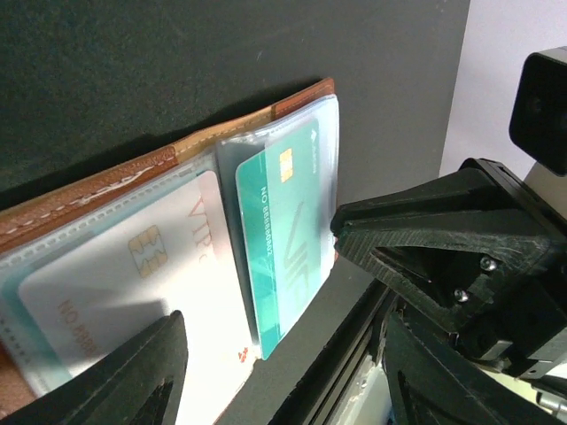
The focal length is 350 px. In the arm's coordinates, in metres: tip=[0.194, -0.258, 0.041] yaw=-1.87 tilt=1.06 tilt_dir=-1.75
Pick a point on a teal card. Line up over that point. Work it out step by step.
Teal card: at (278, 185)
Going straight down, the gripper lands at: (207, 304)
Offset right in the image ≈ 0.033 m
Offset up in the image ≈ 0.032 m
Image right, in the arm's axes = (cos(yaw), sin(yaw)) = (cos(-1.87), sin(-1.87)) = (-0.295, -0.956)
Image up, in the arm's axes = (-sin(yaw), cos(yaw)) = (0.956, -0.295)
Move = offset right × image right + offset up × image up = 0.033 × (-0.295, -0.956) + 0.032 × (0.956, -0.295) = (0.021, -0.041) m
Target = tip + move = (0.194, -0.258) + (0.021, -0.041) = (0.215, -0.299) m
Distance to move = √(0.021² + (-0.041)²) = 0.046 m
Lined up before moving (within 0.02 m)? 0.046 ≥ 0.02, so no
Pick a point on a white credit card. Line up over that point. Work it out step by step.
White credit card: at (164, 260)
Going straight down, the gripper lands at: (207, 304)
Offset right in the image ≈ -0.014 m
Offset up in the image ≈ 0.021 m
Image right, in the arm's axes = (cos(yaw), sin(yaw)) = (cos(-1.87), sin(-1.87)) = (-0.295, -0.956)
Image up, in the arm's axes = (-sin(yaw), cos(yaw)) = (0.956, -0.295)
Move = offset right × image right + offset up × image up = -0.014 × (-0.295, -0.956) + 0.021 × (0.956, -0.295) = (0.024, 0.007) m
Target = tip + move = (0.194, -0.258) + (0.024, 0.007) = (0.218, -0.251) m
Distance to move = √(0.024² + 0.007²) = 0.025 m
Lined up before moving (within 0.02 m)? 0.025 ≥ 0.02, so no
